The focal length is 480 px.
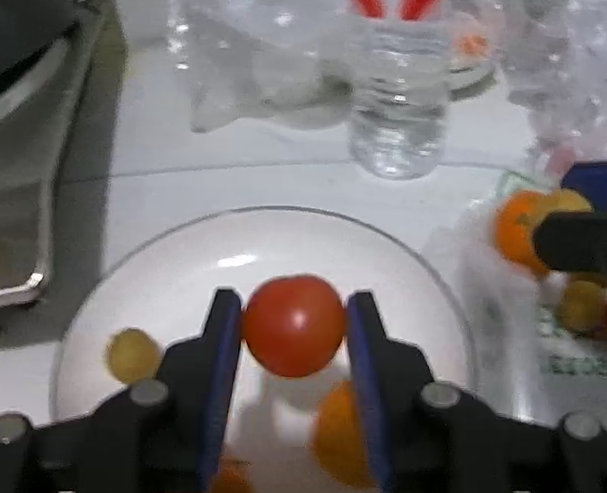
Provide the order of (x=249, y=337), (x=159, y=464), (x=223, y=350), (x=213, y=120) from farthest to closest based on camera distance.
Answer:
(x=213, y=120) > (x=249, y=337) > (x=223, y=350) > (x=159, y=464)

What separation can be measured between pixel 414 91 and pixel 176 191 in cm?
17.1

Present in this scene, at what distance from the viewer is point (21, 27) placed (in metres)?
0.287

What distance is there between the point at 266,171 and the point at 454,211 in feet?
0.427

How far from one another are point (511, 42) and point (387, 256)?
0.838 ft

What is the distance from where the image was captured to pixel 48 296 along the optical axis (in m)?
0.254

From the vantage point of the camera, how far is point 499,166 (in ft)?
1.008

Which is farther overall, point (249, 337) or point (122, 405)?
point (249, 337)

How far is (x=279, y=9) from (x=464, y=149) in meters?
0.164

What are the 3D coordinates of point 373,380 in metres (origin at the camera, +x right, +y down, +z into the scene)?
(0.013, 0.026, 0.089)

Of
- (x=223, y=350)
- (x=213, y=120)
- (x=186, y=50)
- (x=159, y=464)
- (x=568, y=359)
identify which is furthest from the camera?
(x=213, y=120)

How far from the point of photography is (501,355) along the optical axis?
207 millimetres

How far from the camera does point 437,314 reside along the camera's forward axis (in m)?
0.197

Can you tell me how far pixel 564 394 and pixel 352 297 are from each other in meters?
0.143

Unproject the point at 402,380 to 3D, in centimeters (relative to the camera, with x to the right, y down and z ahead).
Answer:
(1.9, 2.6, 8.7)

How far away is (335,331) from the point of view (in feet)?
0.383

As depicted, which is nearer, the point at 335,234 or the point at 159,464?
the point at 159,464

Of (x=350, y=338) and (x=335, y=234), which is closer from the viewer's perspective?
(x=350, y=338)

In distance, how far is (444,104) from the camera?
11.01 inches

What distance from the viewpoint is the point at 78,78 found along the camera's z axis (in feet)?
0.928

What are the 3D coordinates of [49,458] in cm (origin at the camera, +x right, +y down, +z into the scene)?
(-4.1, 3.7, 6.5)

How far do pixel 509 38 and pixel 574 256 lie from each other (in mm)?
308

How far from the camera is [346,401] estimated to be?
15.6 cm
